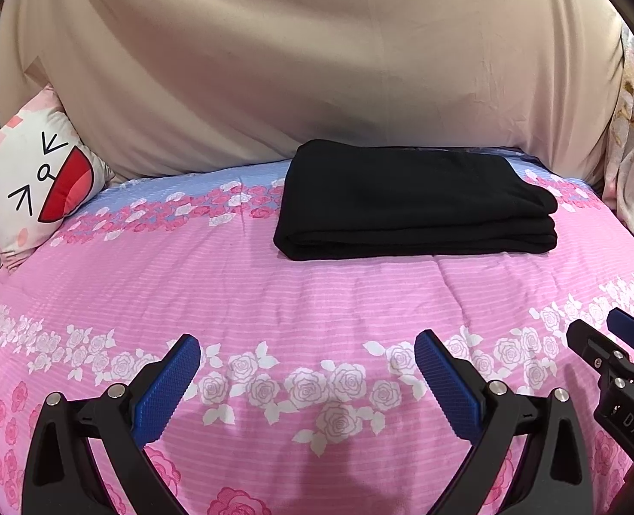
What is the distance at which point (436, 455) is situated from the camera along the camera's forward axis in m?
0.097

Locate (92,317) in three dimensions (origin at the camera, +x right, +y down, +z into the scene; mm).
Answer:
(-233, 63, 195)

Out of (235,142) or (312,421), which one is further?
(235,142)

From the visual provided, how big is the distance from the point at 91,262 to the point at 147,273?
14.0 cm

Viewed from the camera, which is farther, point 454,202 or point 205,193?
point 205,193

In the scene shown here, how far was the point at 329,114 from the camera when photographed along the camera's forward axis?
36.9cm

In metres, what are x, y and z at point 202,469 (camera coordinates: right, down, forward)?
(-0.063, 0.120, 0.101)

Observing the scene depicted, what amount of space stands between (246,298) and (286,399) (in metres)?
0.096

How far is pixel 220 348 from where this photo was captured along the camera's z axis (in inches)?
6.87

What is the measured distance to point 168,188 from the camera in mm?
456

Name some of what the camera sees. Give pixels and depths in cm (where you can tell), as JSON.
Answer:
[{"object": "beige draped cloth", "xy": [307, 72], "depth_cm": 30.5}, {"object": "cat-face cushion", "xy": [37, 179]}, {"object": "pink rose-print bedspread", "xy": [264, 287], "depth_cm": 22.2}]

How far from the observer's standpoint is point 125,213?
15.42 inches

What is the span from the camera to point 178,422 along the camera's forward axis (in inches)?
4.93

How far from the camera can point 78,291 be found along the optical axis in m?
0.227

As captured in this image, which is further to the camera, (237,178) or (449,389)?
(237,178)

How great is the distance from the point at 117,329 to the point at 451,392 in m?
0.256

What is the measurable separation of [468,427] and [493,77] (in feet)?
1.539

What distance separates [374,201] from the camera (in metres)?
0.216
